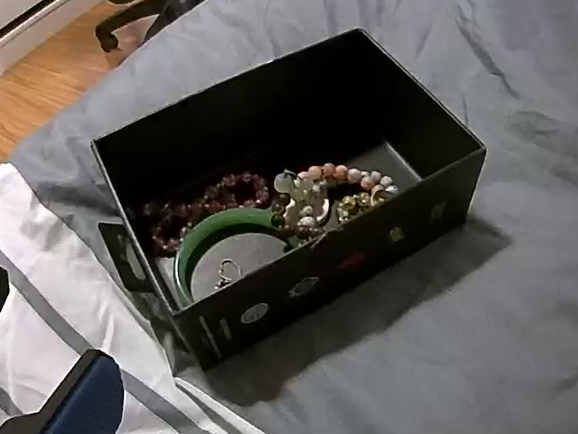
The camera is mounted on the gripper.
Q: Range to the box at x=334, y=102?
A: about 36.1 centimeters
